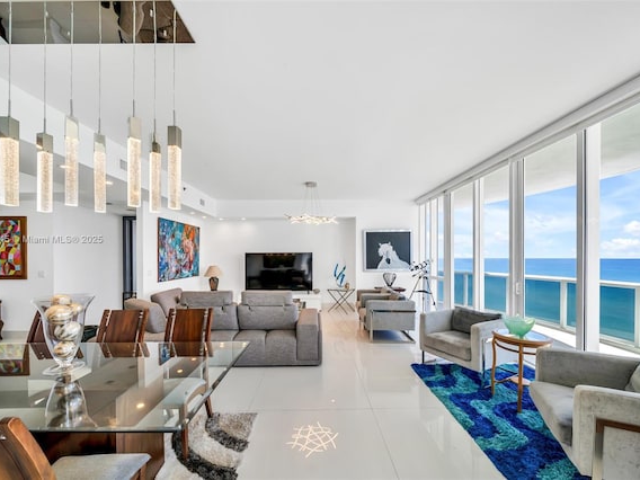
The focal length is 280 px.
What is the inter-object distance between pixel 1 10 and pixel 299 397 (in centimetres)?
357

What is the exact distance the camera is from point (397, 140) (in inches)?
133

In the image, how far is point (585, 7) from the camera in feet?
5.09

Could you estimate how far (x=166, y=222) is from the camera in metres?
5.67

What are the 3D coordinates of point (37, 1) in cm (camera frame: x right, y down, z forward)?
(-152, -128, 150)

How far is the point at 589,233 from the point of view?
112 inches

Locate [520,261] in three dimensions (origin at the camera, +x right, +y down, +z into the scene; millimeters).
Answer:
(2589, 281, 3644)

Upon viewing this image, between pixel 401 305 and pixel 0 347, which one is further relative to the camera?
pixel 401 305

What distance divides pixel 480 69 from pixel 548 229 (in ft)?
9.18

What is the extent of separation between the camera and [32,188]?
14.2 feet

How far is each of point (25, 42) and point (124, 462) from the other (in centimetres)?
252

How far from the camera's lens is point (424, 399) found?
111 inches

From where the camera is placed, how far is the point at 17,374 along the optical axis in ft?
5.98

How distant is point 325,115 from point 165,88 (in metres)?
1.39

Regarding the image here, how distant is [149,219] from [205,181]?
119cm

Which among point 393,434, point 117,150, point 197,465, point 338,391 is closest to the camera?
point 197,465

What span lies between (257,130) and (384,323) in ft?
11.6

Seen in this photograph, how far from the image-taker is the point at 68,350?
5.81 ft

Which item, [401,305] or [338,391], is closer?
[338,391]

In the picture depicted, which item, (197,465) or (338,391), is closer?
(197,465)

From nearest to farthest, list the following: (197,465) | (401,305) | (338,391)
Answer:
(197,465) < (338,391) < (401,305)

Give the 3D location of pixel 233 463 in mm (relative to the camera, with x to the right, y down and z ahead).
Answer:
(-594, 1542, 1939)

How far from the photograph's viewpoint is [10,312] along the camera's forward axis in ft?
15.9
